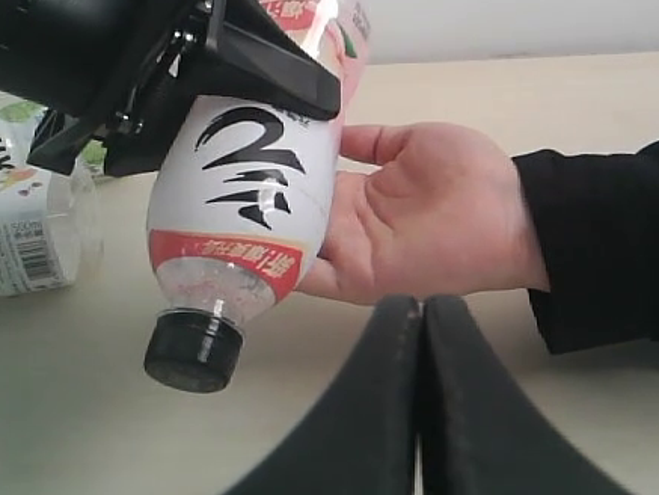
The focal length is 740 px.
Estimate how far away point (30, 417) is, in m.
0.353
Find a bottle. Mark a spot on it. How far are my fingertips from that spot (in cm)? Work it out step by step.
Where the fingertips would meet: at (426, 353), depth ≈ 12.0 cm
Bottle: at (240, 205), depth ≈ 23.4 cm
Forward = object depth - fingertip depth = 23.4 - 12.0 = 11.4 cm
Right of the fingertips ≈ -5.7 cm
Down from the fingertips ≈ -1.4 cm
Straight-line distance = √(forward² + right² + down²) = √(11.4² + (-5.7)² + (-1.4)²) = 12.8 cm
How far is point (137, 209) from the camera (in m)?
0.496
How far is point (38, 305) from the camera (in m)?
0.418
